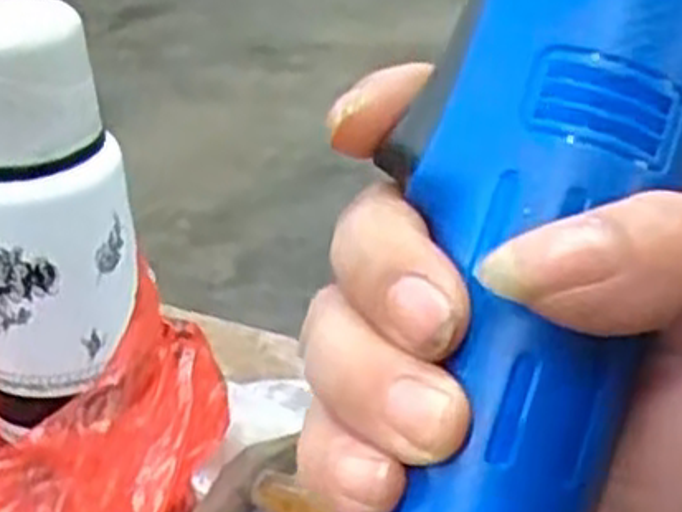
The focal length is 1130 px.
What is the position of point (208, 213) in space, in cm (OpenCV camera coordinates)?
(-28.2, -9.0, 243.0)

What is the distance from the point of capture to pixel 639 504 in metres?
0.189

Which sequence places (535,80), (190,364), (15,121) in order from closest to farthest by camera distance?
(535,80), (15,121), (190,364)

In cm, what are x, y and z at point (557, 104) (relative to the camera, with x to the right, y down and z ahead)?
(3.5, -2.4, 18.0)

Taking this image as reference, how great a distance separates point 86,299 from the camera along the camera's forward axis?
463 mm

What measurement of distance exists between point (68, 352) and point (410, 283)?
12.56 inches

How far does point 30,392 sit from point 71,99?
0.417 feet

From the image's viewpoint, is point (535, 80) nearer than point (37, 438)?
Yes

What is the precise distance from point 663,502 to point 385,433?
50 millimetres

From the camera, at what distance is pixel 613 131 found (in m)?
0.179

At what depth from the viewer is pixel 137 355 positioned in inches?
19.33

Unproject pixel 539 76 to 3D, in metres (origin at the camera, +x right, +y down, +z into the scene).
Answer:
(0.032, -0.029, 0.184)

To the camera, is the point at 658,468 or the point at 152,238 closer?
the point at 658,468

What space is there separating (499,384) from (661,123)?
5.0cm

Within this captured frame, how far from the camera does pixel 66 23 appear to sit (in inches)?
16.96

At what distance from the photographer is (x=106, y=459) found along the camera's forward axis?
0.476m

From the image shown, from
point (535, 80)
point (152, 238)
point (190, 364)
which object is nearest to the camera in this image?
point (535, 80)

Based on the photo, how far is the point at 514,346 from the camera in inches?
6.91

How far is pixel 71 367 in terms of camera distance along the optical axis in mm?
472

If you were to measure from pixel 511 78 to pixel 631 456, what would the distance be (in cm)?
6.7

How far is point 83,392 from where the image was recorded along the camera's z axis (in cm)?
47.6
